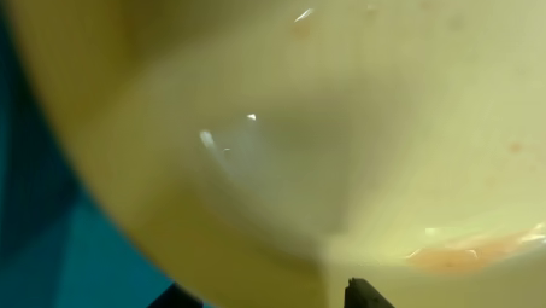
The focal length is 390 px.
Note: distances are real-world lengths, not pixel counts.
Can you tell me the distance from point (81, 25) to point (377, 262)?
0.090 meters

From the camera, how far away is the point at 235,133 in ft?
0.294

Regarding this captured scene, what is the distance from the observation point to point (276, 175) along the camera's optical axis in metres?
0.093

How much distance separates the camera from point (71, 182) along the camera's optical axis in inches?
3.66

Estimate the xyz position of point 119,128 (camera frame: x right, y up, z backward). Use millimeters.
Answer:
(-34, 6, -88)

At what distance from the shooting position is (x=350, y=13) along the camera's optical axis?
0.079m

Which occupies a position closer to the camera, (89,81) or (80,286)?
(89,81)

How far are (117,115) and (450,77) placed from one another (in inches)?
2.94

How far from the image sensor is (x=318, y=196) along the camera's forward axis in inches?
3.76

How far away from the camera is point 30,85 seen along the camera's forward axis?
0.263 feet

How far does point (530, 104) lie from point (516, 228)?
0.039 m

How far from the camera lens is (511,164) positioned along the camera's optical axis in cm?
10.2

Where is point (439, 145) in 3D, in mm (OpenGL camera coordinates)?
(40, 2, -95)

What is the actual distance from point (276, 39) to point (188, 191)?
40 millimetres

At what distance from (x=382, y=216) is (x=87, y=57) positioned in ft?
0.256

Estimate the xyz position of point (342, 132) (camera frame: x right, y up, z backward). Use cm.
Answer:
(1.6, 0.5, -8.9)

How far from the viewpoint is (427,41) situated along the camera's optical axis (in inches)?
3.27

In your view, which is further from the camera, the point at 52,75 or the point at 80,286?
the point at 80,286

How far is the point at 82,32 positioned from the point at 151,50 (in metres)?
0.013

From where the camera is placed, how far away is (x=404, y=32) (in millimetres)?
81
